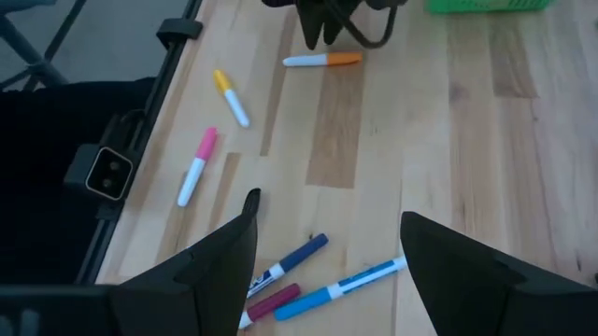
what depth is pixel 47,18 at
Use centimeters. 166.3
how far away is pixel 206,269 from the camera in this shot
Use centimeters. 6.5
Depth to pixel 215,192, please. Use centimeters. 30.2
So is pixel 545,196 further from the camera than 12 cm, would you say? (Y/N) Y
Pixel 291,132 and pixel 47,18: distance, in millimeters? 2093
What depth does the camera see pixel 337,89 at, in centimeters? 33.1
